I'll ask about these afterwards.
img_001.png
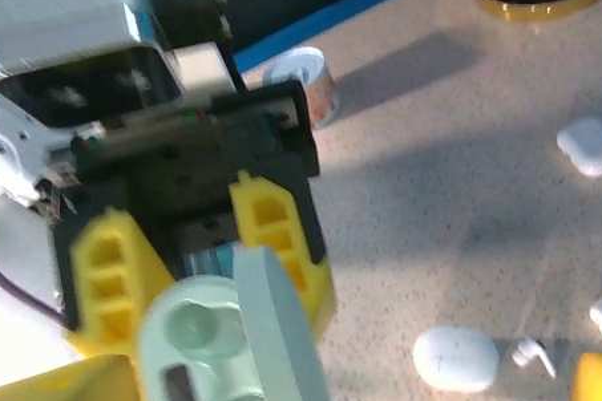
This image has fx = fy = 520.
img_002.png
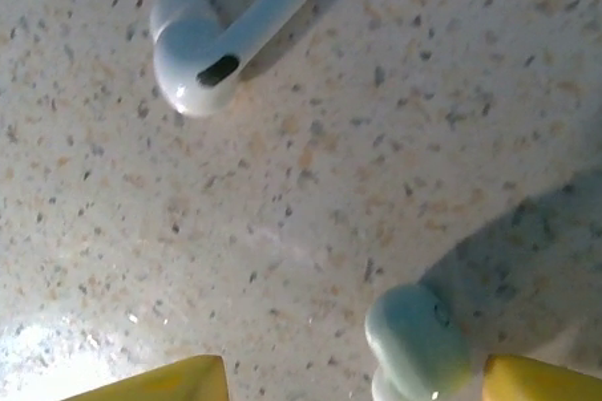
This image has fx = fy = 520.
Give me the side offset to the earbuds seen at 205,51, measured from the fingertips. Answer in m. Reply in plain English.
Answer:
0.025 m to the left to line up with the earbuds seen at 205,51.
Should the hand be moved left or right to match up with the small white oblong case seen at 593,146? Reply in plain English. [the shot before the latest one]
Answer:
Right.
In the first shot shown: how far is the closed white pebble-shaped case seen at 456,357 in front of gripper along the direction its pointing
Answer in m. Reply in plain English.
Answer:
About 0.202 m, forward only.
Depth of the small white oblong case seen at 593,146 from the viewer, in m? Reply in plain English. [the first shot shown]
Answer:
0.441 m.
